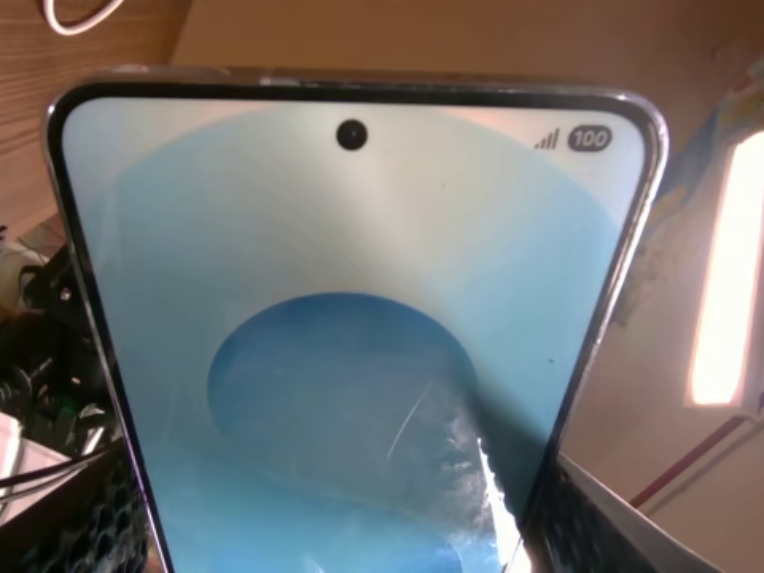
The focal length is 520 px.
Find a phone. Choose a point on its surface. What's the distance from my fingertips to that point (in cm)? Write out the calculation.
Where the fingertips would meet: pixel (334, 470), depth ≈ 9.5 cm
Phone: pixel (350, 237), depth ≈ 6.9 cm
Forward = object depth − fingertip depth = 6.9 − 9.5 = -2.6 cm
Right of the fingertips ≈ 0.2 cm
Down from the fingertips ≈ -4.0 cm
Distance = √(forward² + right² + down²) = √((-2.6)² + 0.2² + (-4.0)²) = 4.8 cm
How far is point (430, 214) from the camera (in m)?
0.067
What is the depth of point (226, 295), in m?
0.073
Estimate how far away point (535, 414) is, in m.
0.081
